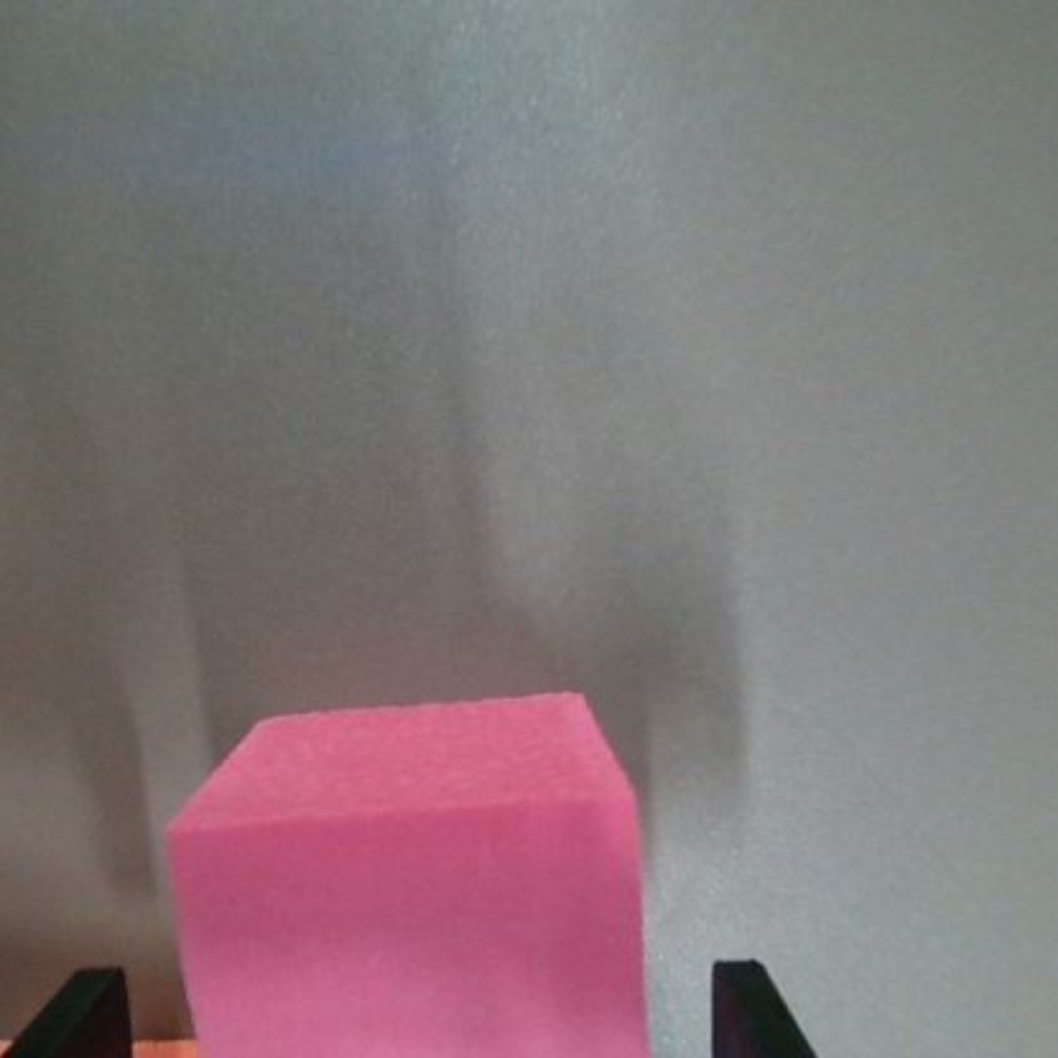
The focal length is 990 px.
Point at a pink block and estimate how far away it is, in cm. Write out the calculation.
Position in the image: (411, 880)
Endpoints: (186, 980), (642, 956)
Size in the image = √((642 − 186)² + (980 − 956)²) = 457 px
True size ≈ 5.4 cm
Distance from the camera = focal length × true size ÷ size in the image = 990 × 5.4 ÷ 457 = 11.7 cm
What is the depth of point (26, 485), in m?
0.179
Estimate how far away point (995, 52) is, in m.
0.173
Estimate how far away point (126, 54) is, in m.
0.172
